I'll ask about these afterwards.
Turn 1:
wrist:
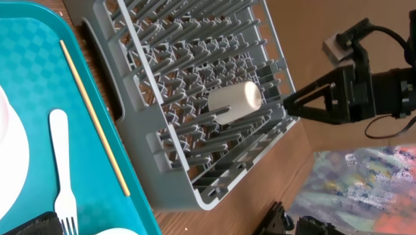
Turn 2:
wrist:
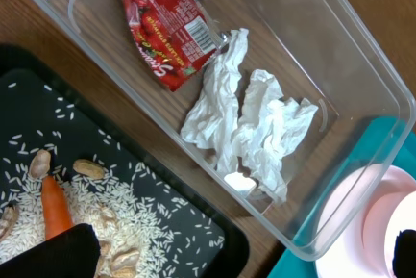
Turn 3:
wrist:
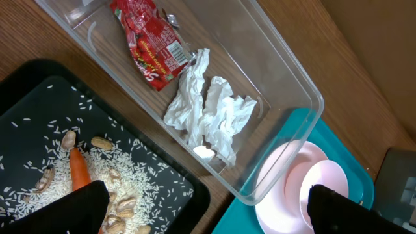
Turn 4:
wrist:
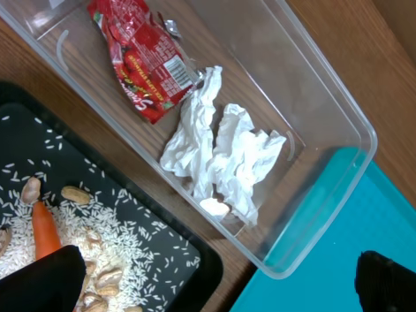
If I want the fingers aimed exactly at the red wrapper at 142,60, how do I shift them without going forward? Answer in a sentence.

Slide 7.7 cm to the left and 3.6 cm up.

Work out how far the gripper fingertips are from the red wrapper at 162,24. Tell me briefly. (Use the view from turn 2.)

Estimated at 23.9 cm.

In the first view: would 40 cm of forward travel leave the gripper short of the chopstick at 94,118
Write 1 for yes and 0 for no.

0

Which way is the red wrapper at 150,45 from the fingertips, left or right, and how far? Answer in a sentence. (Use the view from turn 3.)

It's 7.7 cm to the left.

